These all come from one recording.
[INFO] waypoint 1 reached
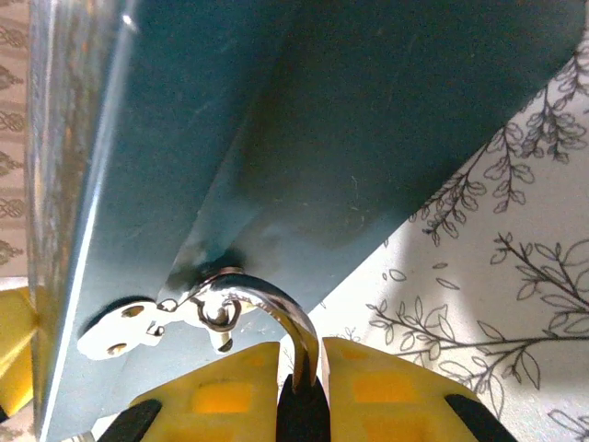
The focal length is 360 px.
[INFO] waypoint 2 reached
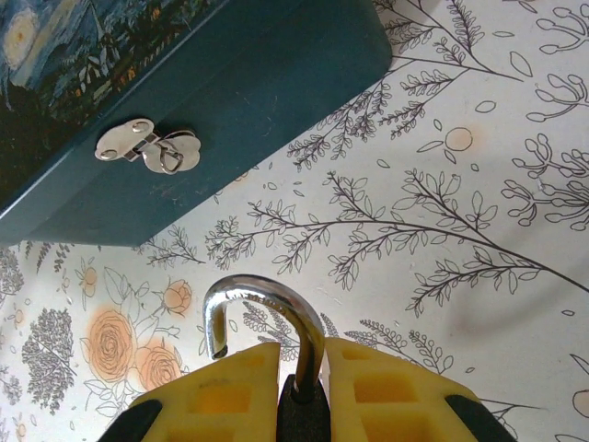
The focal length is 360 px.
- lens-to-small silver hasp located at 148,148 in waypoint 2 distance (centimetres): 12.0
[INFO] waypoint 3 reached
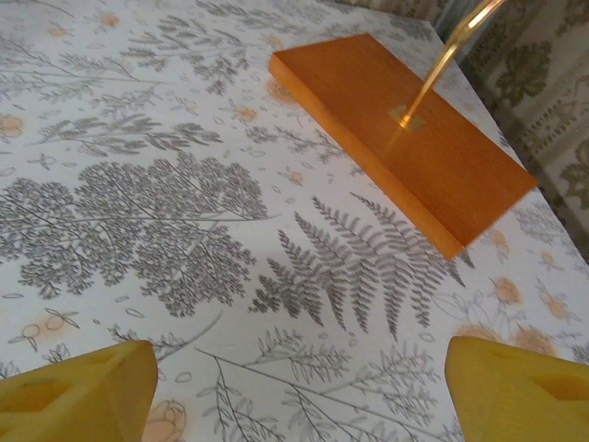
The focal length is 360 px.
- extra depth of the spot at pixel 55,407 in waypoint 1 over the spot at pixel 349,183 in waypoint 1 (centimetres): 3.7
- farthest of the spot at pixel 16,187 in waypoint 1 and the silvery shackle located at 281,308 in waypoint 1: spot at pixel 16,187 in waypoint 1
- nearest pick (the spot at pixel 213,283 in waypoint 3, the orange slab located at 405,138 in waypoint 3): spot at pixel 213,283 in waypoint 3
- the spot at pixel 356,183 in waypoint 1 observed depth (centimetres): 7.2
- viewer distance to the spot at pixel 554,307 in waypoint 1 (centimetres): 6.8
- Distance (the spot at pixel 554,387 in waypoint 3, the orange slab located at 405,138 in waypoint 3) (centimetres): 22.8
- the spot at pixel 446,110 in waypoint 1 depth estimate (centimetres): 6.3
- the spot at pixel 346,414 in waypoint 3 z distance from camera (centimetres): 17.1
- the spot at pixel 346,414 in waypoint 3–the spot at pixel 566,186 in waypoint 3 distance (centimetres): 32.3
